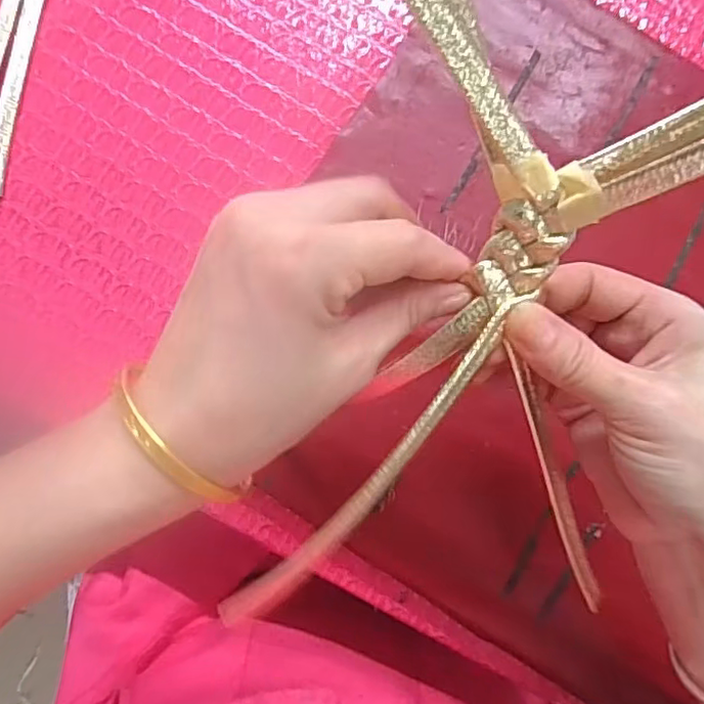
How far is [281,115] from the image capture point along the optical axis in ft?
1.069

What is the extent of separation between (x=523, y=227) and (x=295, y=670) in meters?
0.299

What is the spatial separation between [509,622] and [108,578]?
0.277 m

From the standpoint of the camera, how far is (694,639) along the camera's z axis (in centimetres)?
21.5

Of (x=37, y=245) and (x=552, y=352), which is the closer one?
(x=552, y=352)

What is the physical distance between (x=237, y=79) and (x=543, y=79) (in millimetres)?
164

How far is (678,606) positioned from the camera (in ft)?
0.696

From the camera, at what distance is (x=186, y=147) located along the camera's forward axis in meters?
0.325

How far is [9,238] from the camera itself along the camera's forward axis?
0.321 metres

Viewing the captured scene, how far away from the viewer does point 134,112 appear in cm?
32.3

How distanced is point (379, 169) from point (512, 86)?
8.3cm

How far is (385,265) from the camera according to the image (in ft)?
0.539

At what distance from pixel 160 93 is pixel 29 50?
7.4 cm

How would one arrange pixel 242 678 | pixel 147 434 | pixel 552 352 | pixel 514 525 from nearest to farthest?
1. pixel 147 434
2. pixel 552 352
3. pixel 514 525
4. pixel 242 678

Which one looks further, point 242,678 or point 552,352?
point 242,678

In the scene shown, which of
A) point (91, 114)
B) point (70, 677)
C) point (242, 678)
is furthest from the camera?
point (70, 677)

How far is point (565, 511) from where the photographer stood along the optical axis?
0.239 metres

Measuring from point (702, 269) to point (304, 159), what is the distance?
21.7cm

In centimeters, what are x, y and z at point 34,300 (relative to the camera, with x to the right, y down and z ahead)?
(-17.0, -2.9, 32.1)

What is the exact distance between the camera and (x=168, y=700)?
13.71 inches

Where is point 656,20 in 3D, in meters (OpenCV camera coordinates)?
(0.172, -0.188, 0.336)

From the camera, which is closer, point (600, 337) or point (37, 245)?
point (600, 337)

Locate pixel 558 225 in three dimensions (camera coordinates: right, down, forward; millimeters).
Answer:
(61, -38, 178)
